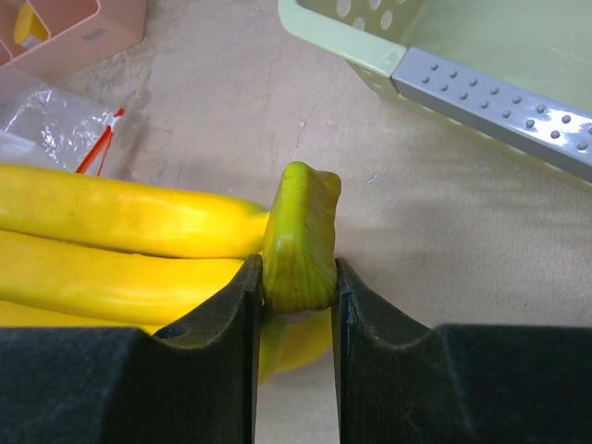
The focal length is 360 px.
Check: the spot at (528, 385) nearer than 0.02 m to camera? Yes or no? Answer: no
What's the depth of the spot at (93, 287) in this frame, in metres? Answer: I'd say 0.159 m.
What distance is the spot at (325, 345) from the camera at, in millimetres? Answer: I'd estimate 162 mm.
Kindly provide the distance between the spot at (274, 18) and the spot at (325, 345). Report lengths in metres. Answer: My estimate is 0.222 m.
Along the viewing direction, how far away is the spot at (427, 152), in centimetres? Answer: Somewhere near 18.7 cm.
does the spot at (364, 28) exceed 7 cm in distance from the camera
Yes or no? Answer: yes
